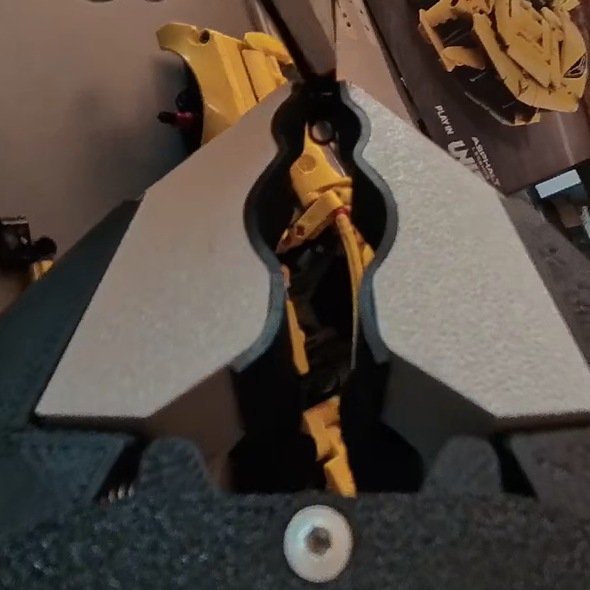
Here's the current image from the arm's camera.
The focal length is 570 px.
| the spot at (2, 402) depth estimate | 7.3 centimetres |
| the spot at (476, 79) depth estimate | 48.1 centimetres |
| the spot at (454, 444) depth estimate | 6.6 centimetres |
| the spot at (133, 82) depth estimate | 24.4 centimetres |
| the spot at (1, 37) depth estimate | 19.9 centimetres |
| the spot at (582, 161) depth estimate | 45.8 centimetres |
